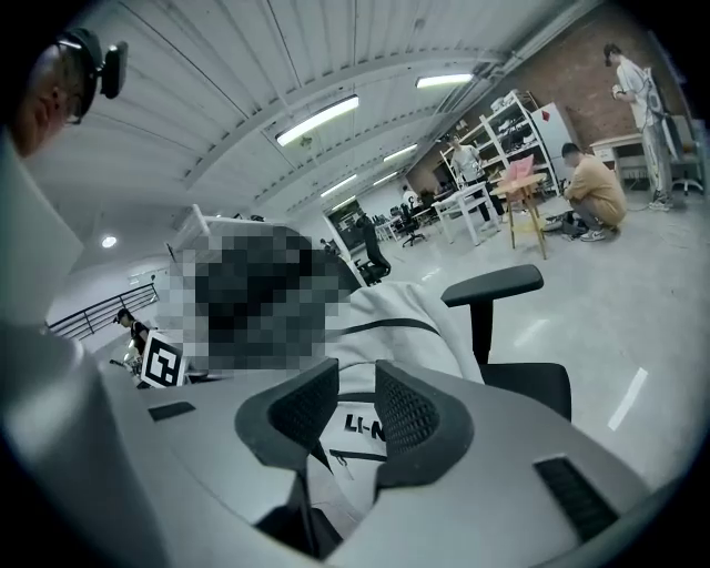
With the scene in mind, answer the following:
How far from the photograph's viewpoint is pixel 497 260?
1.583 meters

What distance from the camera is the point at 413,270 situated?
2.791 meters

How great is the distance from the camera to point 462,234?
114.25 inches

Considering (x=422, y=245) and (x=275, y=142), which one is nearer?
(x=275, y=142)

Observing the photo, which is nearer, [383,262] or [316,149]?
[383,262]

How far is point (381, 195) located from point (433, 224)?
76.73 inches

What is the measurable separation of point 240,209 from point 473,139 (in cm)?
593.1

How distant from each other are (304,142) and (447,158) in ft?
14.458

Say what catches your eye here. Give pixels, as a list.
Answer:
- white jacket (398, 321)

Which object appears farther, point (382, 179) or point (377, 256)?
point (382, 179)

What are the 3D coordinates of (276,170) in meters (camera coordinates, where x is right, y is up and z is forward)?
(-1.646, 2.196, 2.919)

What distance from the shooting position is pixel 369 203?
16.947 ft

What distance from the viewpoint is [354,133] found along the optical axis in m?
3.035

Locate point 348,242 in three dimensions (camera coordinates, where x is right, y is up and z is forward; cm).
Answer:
(-23.5, 104.4, 500.8)

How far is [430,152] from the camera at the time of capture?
455.6cm

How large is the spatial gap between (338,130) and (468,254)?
3.272m

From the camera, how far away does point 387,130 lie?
314.5 cm

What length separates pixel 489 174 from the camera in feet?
10.312
